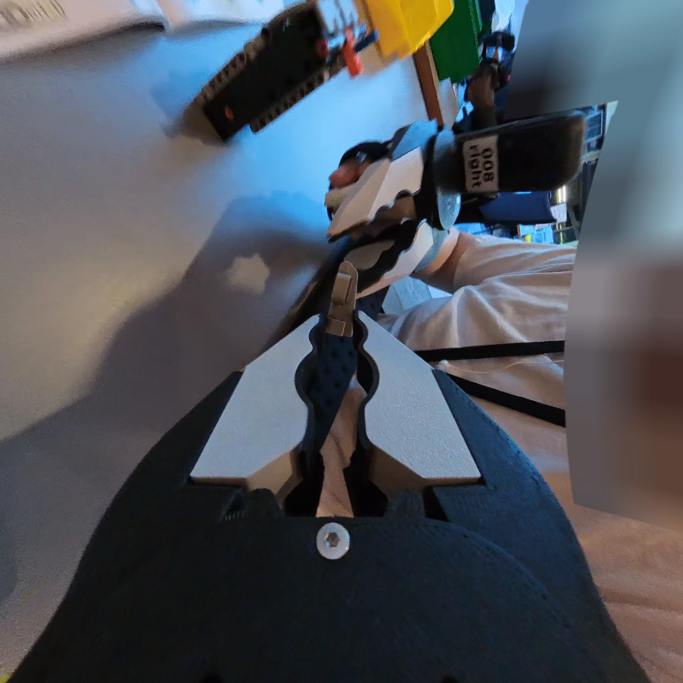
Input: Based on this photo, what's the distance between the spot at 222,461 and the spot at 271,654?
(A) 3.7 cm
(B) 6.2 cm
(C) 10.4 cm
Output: (A)
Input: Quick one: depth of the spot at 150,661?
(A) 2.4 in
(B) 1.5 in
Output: (B)
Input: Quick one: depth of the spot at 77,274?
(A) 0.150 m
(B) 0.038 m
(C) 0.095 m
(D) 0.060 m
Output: (A)
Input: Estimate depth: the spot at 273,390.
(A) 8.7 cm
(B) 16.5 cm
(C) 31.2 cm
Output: (A)
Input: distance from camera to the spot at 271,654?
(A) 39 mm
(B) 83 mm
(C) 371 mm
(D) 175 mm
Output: (A)
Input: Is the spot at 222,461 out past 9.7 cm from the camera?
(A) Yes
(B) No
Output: (B)
